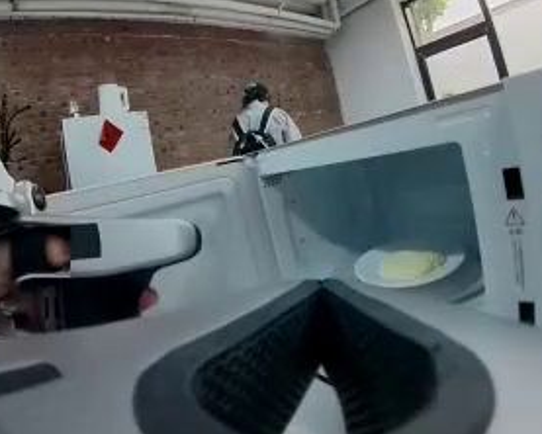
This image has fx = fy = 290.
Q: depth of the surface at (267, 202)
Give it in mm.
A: 384 mm.
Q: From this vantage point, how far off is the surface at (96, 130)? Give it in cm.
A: 152.5 cm.
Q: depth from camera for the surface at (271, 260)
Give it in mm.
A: 398 mm.
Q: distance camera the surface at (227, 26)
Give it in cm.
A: 249.4 cm.
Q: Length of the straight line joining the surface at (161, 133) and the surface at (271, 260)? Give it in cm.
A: 221.6 cm.
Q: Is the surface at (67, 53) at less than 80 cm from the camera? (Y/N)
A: N.
